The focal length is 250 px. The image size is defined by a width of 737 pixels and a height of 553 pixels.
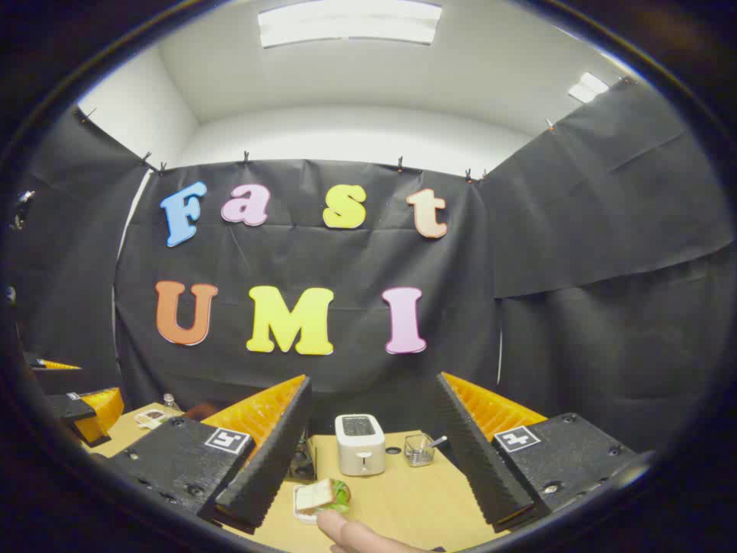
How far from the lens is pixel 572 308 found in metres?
0.615

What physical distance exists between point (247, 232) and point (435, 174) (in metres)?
1.068

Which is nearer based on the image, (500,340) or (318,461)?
(318,461)

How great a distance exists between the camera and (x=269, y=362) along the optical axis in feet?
2.982

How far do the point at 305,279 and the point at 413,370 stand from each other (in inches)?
25.31

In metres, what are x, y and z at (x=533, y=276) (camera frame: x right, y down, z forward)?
(0.659, -0.003, 0.820)

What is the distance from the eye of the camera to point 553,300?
0.709m

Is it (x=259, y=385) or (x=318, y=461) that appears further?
(x=259, y=385)

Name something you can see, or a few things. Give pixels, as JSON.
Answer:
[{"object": "sandwich", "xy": [322, 495]}, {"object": "oven", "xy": [304, 461]}]

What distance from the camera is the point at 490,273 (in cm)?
107.6

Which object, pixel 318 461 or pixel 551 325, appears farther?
pixel 551 325

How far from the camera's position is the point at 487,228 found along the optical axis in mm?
1136

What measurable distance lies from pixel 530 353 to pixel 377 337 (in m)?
0.648

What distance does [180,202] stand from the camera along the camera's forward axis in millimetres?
980

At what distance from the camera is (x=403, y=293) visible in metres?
1.046

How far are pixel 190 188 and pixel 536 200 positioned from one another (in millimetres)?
1709

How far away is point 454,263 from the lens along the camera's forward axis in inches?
42.80

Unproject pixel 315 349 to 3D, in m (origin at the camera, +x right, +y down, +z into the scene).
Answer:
(-0.221, 0.341, 0.959)
